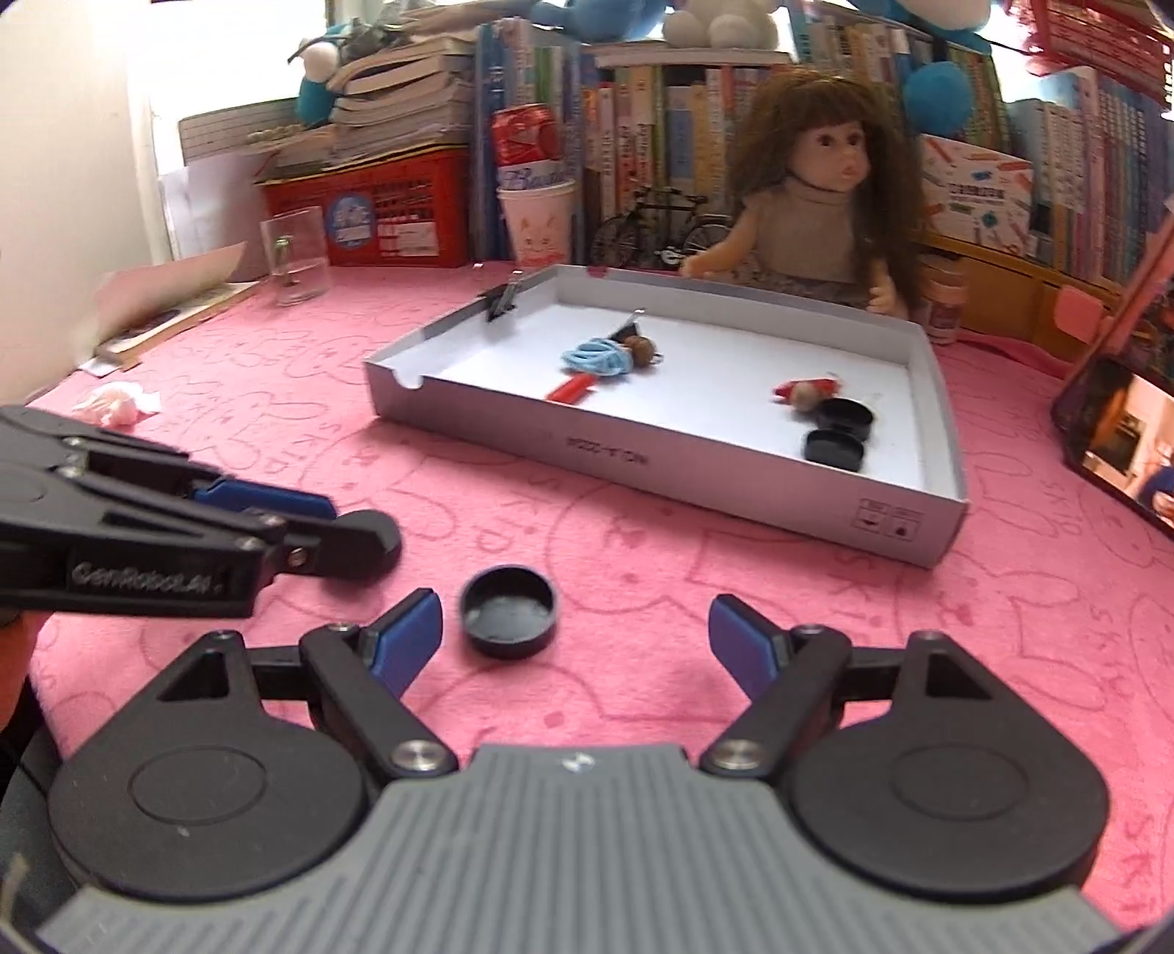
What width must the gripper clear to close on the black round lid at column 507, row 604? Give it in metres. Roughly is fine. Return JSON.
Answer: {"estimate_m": 0.03}
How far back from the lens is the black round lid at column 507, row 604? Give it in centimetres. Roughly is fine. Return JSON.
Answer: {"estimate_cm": 18}
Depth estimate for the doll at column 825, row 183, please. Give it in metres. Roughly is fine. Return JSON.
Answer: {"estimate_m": 0.36}
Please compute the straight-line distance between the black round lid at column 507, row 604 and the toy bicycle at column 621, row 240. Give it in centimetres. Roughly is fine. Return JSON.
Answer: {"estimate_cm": 47}
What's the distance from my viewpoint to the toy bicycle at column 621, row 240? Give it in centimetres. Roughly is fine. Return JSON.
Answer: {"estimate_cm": 55}
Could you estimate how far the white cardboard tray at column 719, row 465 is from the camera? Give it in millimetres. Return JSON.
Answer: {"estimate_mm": 213}
